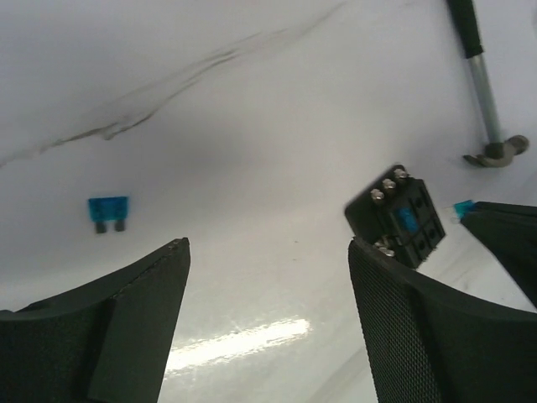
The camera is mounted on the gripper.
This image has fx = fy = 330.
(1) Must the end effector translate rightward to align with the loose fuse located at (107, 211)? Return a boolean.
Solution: False
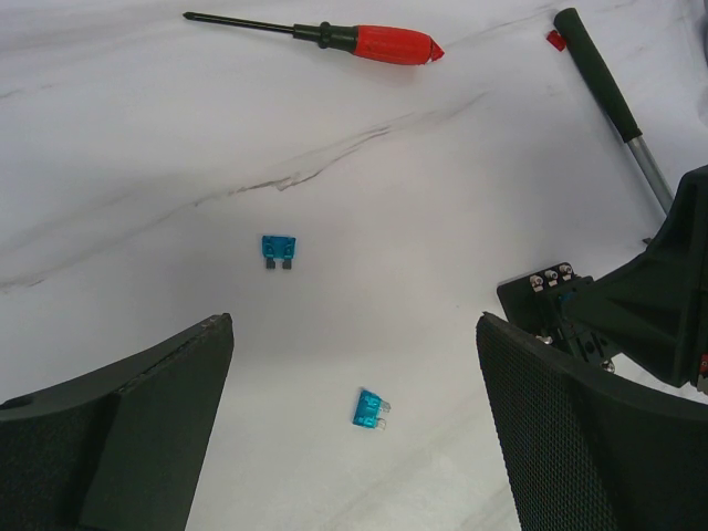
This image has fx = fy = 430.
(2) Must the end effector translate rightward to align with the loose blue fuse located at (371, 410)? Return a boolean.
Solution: True
